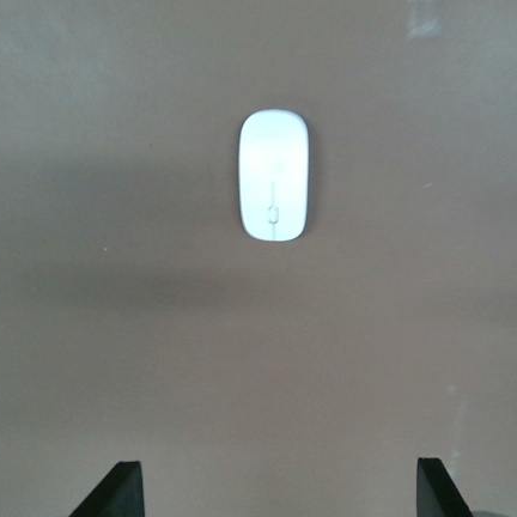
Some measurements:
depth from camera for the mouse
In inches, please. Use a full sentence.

The range from the camera to the mouse is 15.5 inches.

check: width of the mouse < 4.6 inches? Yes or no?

yes

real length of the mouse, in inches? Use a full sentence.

Measured along its longest side, the mouse is about 4.4 inches.

